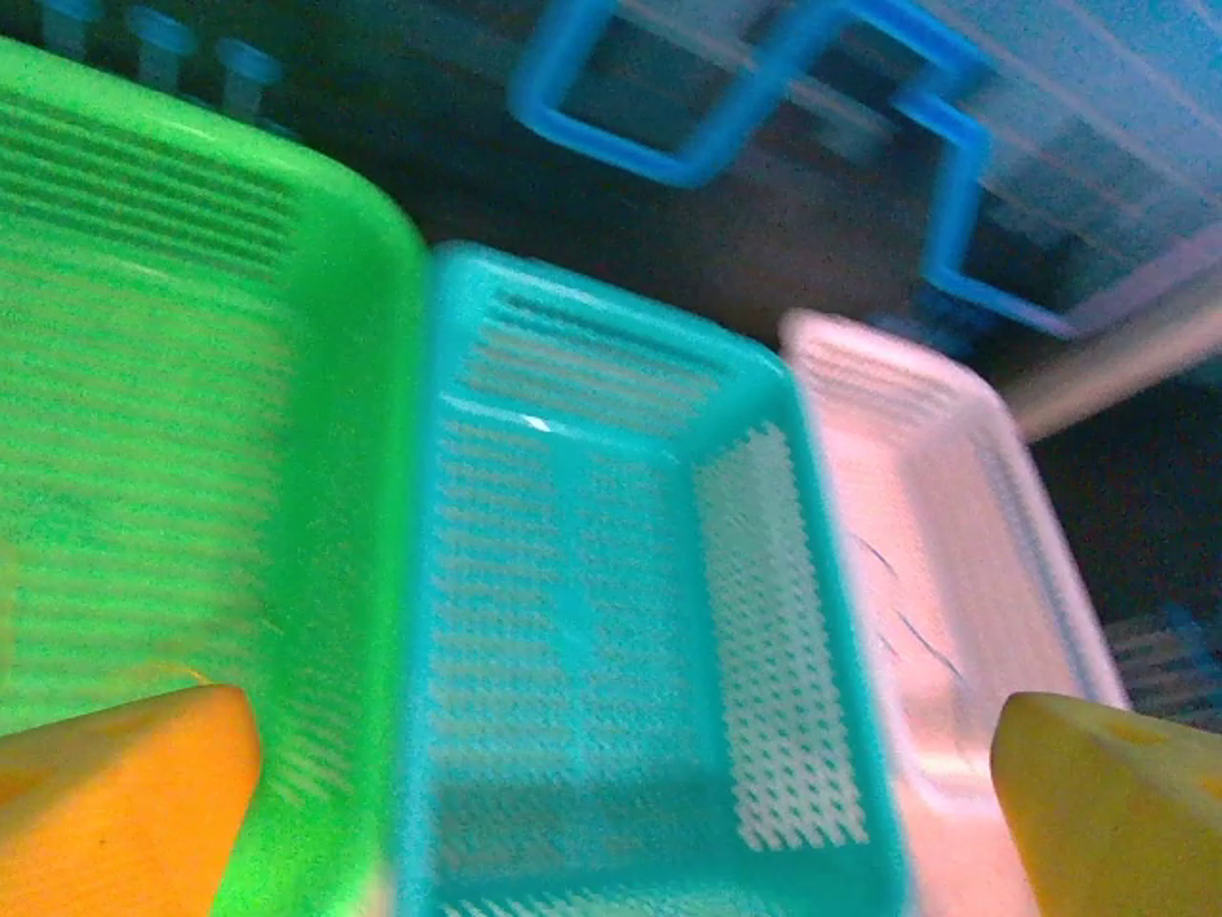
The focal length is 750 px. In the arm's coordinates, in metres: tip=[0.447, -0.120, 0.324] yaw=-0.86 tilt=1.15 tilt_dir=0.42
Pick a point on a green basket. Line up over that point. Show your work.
Green basket: at (214, 295)
Going straight down, the gripper lands at: (241, 876)
Error right in the image ≈ -0.089 m
Error up in the image ≈ 0.285 m
Image right, in the arm's axes = (cos(yaw), sin(yaw)) = (cos(-0.86), sin(-0.86)) = (0.652, -0.758)
Image up, in the arm's axes = (-sin(yaw), cos(yaw)) = (0.758, 0.652)
Move = error right × image right + error up × image up = -0.089 × (0.652, -0.758) + 0.285 × (0.758, 0.652) = (0.158, 0.253) m
Target = tip + move = (0.447, -0.120) + (0.158, 0.253) = (0.605, 0.133) m
Length of the move = √(0.158² + 0.253²) = 0.298 m
Lined up before the move (within 0.02 m)? 0.298 ≥ 0.02, so no
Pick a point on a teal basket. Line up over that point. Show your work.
Teal basket: at (638, 736)
Going straight down, the gripper lands at: (241, 876)
Error right in the image ≈ 0.201 m
Error up in the image ≈ 0.084 m
Image right, in the arm's axes = (cos(yaw), sin(yaw)) = (cos(-0.86), sin(-0.86)) = (0.652, -0.758)
Image up, in the arm's axes = (-sin(yaw), cos(yaw)) = (0.758, 0.652)
Move = error right × image right + error up × image up = 0.201 × (0.652, -0.758) + 0.084 × (0.758, 0.652) = (0.195, -0.098) m
Target = tip + move = (0.447, -0.120) + (0.195, -0.098) = (0.642, -0.218) m
Length of the move = √(0.195² + (-0.098)²) = 0.218 m
Lined up before the move (within 0.02 m)? 0.218 ≥ 0.02, so no
